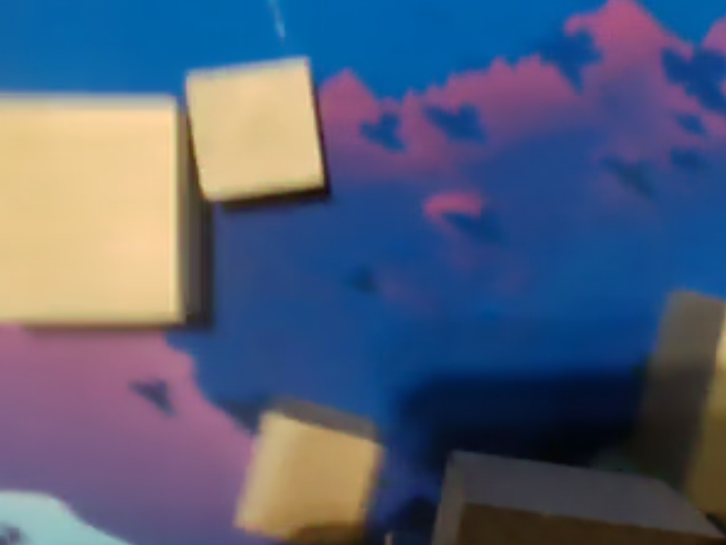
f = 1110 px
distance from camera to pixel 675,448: 27.1 centimetres.
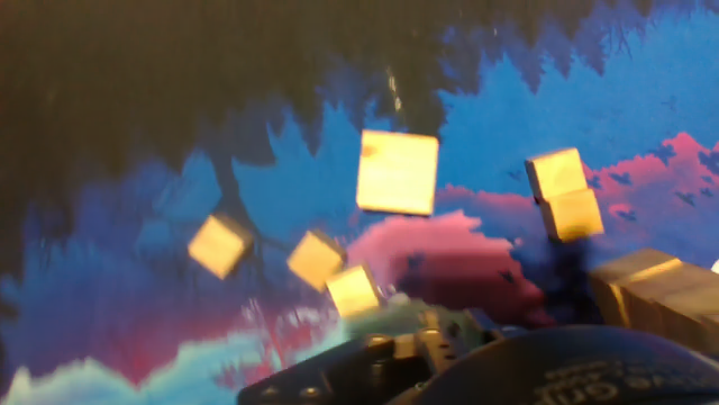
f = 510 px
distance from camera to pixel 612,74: 37.2 centimetres.
